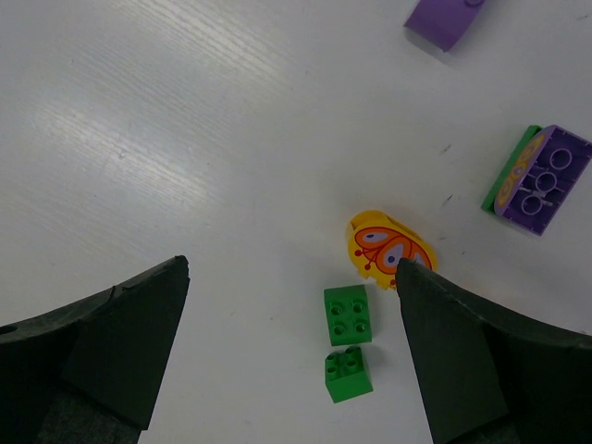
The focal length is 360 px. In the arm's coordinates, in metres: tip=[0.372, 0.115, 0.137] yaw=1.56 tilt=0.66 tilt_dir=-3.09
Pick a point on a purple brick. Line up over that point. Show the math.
Purple brick: at (551, 162)
Where the gripper would land: (306, 209)
Offset right in the picture: about 0.154 m
Offset up in the picture: about 0.038 m
Picture right, in the arm's axes = (cos(yaw), sin(yaw)) = (cos(1.56), sin(1.56)) = (0.011, 1.000)
Picture up, in the arm's axes = (-sin(yaw), cos(yaw)) = (-1.000, 0.011)
Move = offset right * picture right + offset up * picture up = 0.154 * (0.011, 1.000) + 0.038 * (-1.000, 0.011) = (-0.036, 0.154) m
Goal = tip + move = (0.372, 0.115) + (-0.036, 0.154) = (0.336, 0.269) m
Length of the move = sqrt((-0.036)^2 + 0.154^2) = 0.158 m
Lined up already (within 0.02 m)? 0.158 >= 0.02, so no
